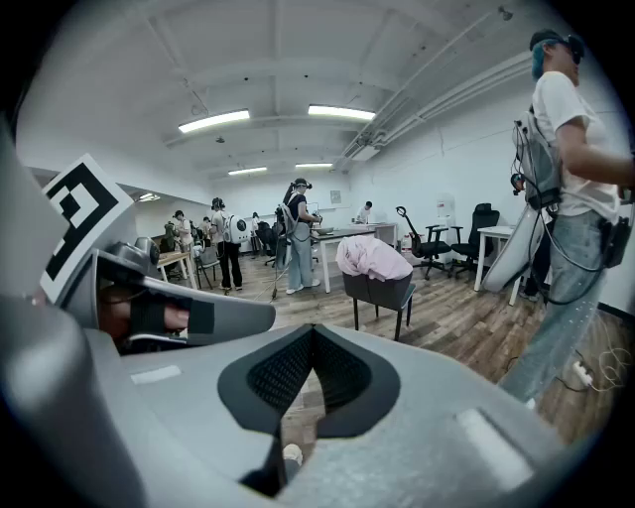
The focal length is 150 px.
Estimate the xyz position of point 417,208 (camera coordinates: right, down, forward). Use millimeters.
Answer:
(2253, -932, 2917)

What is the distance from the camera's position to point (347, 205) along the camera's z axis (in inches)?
235.65

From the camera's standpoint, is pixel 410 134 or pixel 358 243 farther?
pixel 410 134

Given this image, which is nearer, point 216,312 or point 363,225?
point 216,312

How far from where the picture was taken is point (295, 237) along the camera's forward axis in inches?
77.55

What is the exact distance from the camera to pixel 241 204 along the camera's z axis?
16.696 ft

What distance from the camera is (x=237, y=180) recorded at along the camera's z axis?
4.909m

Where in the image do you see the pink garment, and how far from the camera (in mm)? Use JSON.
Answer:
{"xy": [371, 256], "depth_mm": 593}

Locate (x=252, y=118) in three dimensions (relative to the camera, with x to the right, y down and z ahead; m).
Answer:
(-1.330, -2.770, 2.401)

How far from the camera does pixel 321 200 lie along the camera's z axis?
225.89 inches

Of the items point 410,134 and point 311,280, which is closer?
point 311,280

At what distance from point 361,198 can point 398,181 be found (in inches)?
75.91

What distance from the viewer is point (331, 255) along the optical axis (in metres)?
3.948

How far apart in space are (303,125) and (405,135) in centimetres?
242.5

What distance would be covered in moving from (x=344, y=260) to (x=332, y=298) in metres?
1.215

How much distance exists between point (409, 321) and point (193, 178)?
600.8cm

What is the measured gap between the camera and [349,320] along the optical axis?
4.287ft

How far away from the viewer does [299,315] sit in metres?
1.485
